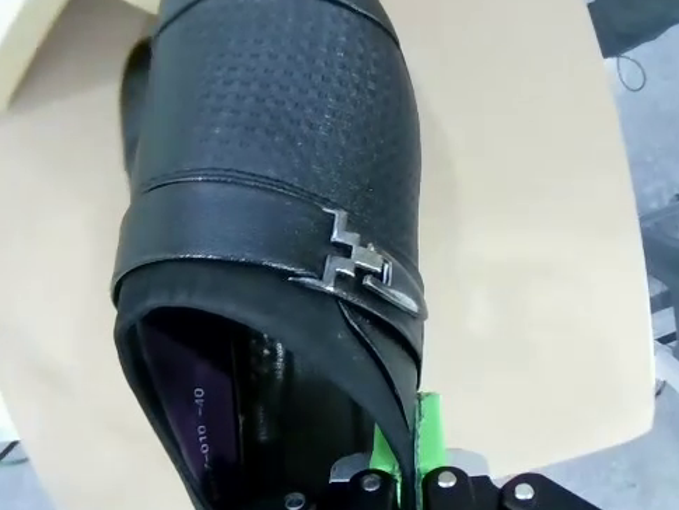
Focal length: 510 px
Input: Depth reading at the surface at x=394, y=285 (meters)?
Output: ~0.122 metres
Input: How far apart are the surface at x=170, y=140 and the surface at x=424, y=177 in real space, point to point (meters)?
Output: ~0.222 metres
Input: the surface at x=170, y=140 or the surface at x=543, y=30 nearer to camera
Output: the surface at x=170, y=140
Input: Guess how far the surface at x=424, y=177 is from the lens. [meters]
Output: ~0.320 metres
Input: Any idea how far the surface at x=182, y=205 is from the surface at x=72, y=280 (meters)?
Output: ~0.340 metres
Input: What's the camera's distance to the surface at x=224, y=433 (meters)?
Output: ~0.144 metres
